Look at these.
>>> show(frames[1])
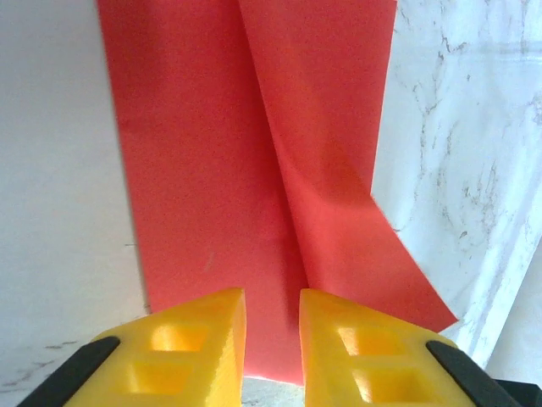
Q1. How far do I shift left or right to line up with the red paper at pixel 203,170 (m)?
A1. left 0.02 m

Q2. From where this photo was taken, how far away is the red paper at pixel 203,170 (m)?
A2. 0.09 m

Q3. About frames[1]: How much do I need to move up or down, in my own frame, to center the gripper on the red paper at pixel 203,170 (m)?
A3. up 0.04 m

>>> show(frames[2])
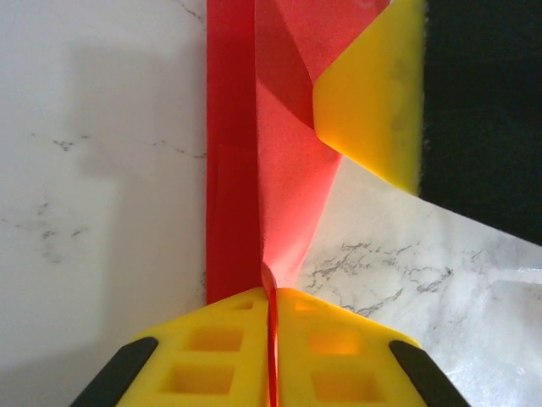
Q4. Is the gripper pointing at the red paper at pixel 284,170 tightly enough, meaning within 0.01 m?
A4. no

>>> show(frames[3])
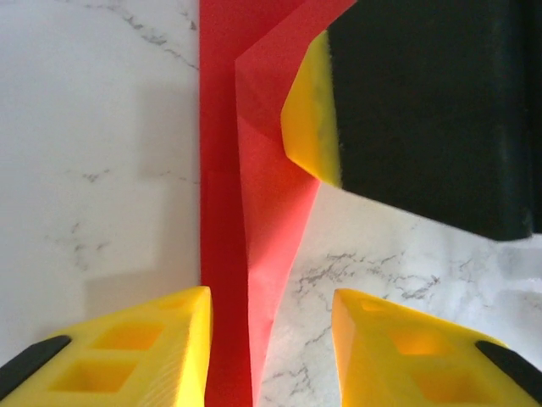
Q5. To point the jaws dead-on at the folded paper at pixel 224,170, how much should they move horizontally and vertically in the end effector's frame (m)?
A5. left 0.02 m, then up 0.03 m

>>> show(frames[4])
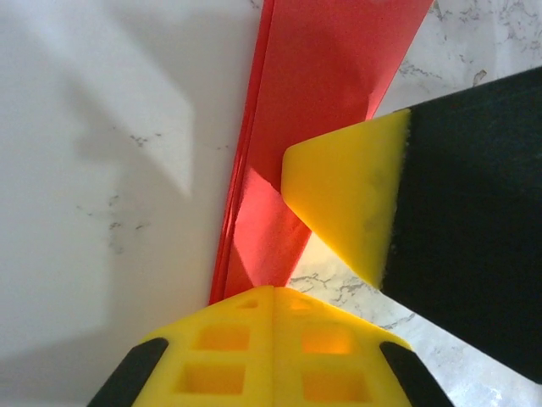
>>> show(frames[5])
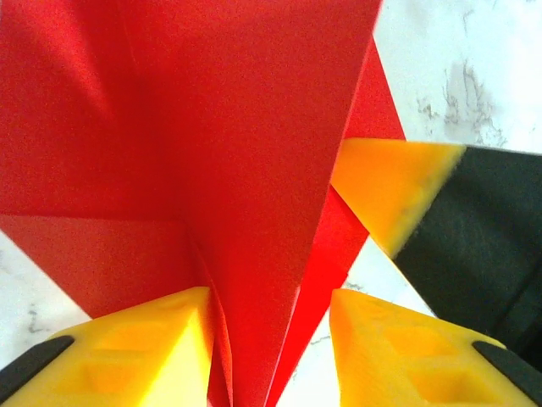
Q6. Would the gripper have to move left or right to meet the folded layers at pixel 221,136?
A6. left

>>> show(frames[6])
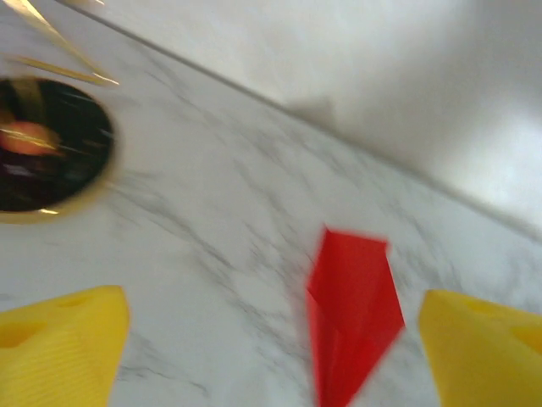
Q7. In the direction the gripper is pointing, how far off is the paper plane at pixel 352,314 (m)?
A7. 0.16 m

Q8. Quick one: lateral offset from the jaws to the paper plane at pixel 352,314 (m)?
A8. right 0.08 m

